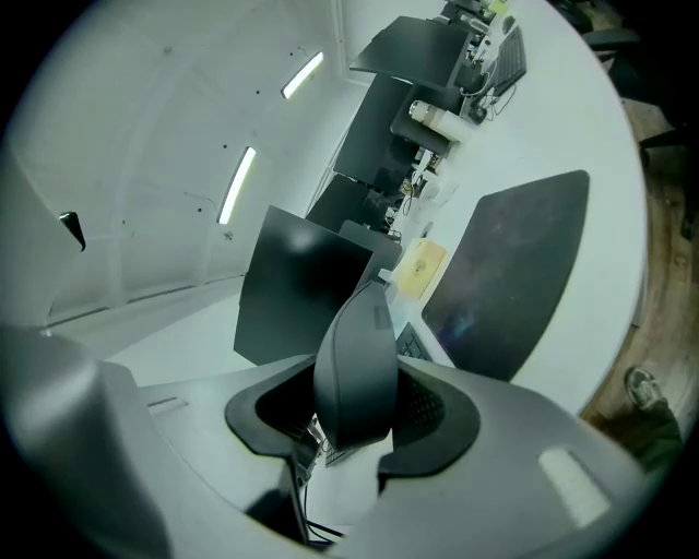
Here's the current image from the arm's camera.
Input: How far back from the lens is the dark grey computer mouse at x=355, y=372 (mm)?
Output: About 76 millimetres.
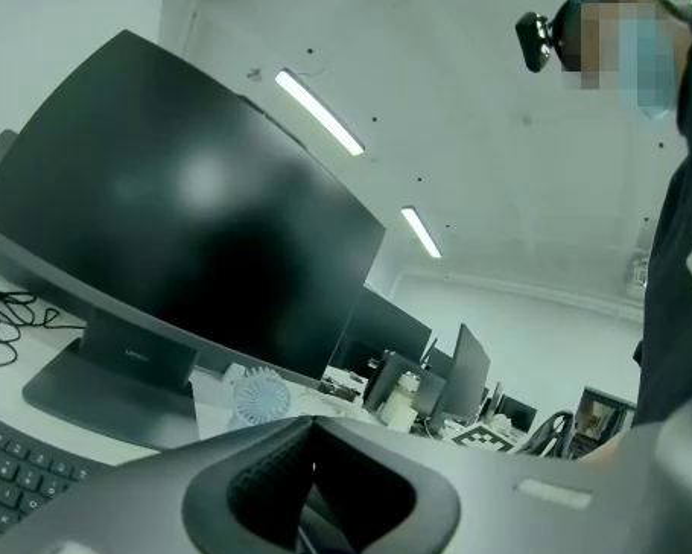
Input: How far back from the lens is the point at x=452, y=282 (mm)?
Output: About 4292 millimetres.
